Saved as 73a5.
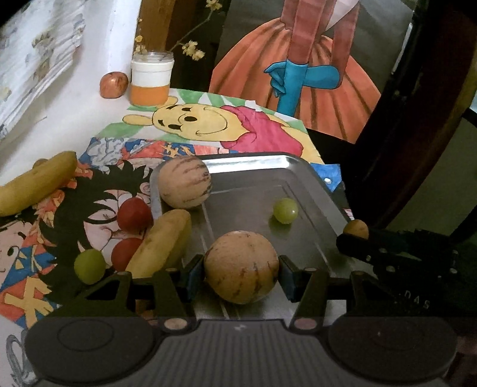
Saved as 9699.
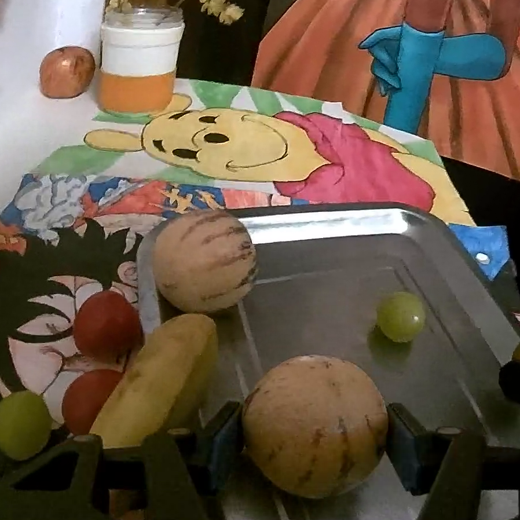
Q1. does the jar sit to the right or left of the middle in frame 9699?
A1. Left

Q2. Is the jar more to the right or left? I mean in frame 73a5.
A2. Left

